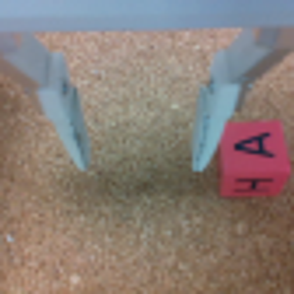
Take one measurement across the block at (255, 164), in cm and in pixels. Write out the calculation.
True size ≈ 4.2 cm
Edge pixels: (255, 124), (255, 194)
Size in pixels = 194 - 124 = 70 px
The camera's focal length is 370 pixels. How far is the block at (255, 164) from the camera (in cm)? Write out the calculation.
Depth = focal length × true size / size in pixels = 370 × 4.2 / 70 = 22.2 cm
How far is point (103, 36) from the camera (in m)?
0.312
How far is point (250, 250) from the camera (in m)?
0.215
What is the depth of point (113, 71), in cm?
29.2
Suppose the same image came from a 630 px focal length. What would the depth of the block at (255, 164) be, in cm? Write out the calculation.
Depth = focal length × true size / size in pixels = 630 × 4.2 / 70 = 37.8 cm
